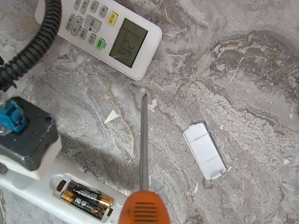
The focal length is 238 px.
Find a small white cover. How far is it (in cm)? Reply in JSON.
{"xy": [205, 151], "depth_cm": 26.4}
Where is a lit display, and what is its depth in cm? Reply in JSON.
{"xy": [129, 43], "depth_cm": 24.3}
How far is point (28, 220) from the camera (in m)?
0.319
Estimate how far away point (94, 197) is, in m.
0.242
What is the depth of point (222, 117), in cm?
25.7
